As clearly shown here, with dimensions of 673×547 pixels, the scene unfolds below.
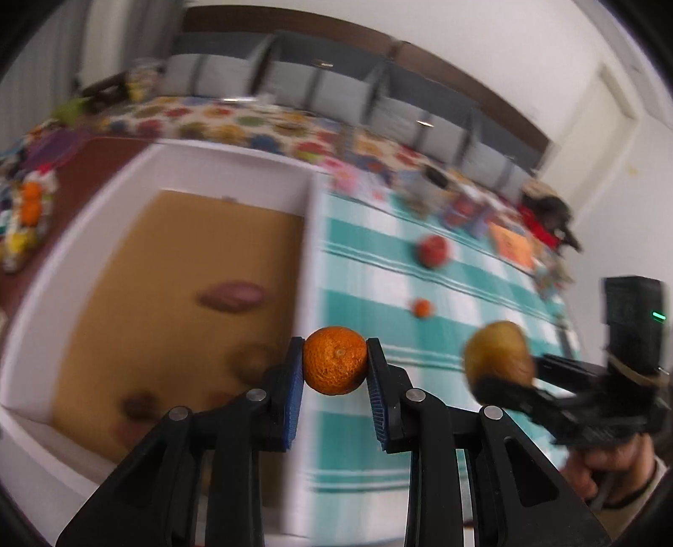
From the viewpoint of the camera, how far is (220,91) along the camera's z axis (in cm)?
96.8

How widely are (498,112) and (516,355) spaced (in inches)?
68.33

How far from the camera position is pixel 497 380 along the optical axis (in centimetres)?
13.2

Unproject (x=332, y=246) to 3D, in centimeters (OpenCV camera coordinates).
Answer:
(-0.6, -4.7, 45.0)

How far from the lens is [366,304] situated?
0.395 meters

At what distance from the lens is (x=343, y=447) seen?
0.822 feet

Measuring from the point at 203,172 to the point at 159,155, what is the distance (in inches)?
3.60

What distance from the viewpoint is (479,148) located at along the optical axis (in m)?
1.221

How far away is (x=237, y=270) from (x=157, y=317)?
0.437ft

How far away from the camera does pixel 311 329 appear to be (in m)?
0.227

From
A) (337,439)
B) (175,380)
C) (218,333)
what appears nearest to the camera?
(175,380)

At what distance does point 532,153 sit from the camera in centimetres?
123.7

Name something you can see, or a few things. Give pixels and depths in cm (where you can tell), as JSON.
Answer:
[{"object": "patterned cover", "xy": [293, 126], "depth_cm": 95.6}, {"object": "small orange tangerine", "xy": [335, 360], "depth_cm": 10.7}, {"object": "red apple", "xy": [433, 251], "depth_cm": 47.0}, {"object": "white box", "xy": [310, 235]}]

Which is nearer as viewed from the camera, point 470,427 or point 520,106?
point 470,427

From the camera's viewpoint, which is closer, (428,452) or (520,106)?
(428,452)

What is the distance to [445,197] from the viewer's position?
580 millimetres

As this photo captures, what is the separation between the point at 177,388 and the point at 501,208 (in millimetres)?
1597

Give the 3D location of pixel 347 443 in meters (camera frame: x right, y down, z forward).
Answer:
(0.013, 0.195, 0.254)
